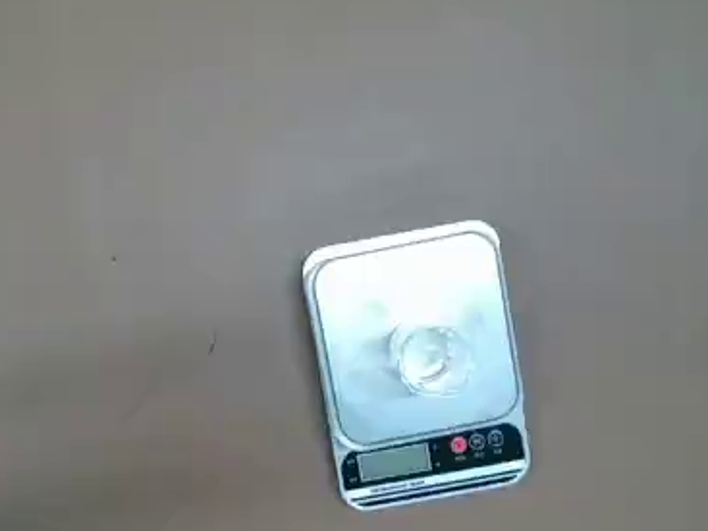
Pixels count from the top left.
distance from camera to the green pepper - not visible
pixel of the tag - no tag visible
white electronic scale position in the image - x=413, y=360
